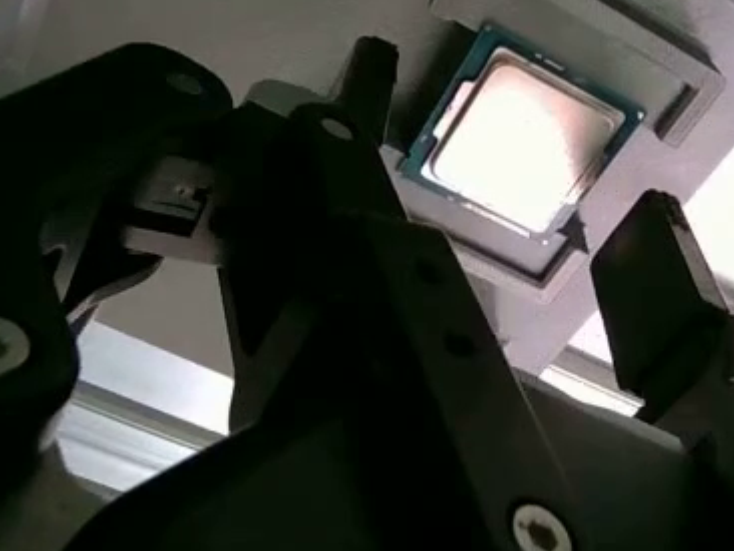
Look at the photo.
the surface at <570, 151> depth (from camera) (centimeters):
15.6
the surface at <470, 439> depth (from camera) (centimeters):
7.1
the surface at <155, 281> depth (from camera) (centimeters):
20.3
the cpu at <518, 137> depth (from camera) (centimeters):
15.5
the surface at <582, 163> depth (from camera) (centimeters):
15.7
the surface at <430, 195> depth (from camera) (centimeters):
17.0
